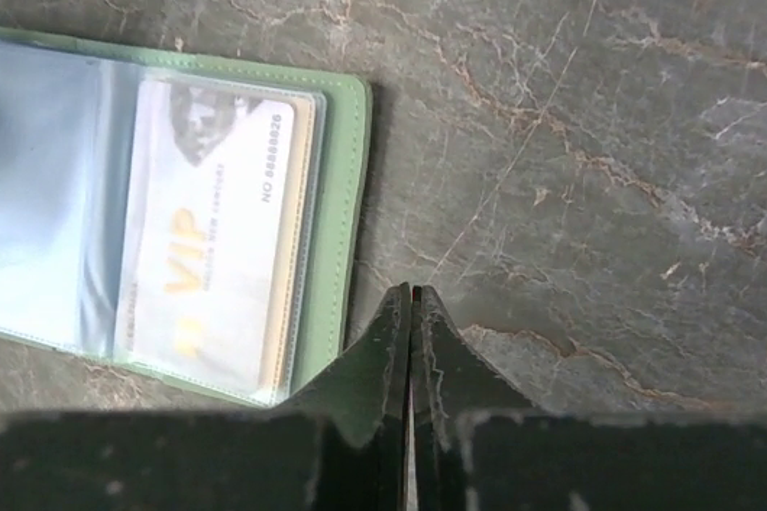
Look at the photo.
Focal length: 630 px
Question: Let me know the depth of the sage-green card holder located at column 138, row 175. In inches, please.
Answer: 8 in

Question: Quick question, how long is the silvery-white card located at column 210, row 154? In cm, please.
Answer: 9 cm

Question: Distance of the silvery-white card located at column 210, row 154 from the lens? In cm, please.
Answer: 18 cm

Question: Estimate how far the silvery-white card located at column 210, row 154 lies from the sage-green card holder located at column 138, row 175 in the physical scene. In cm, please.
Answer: 3 cm

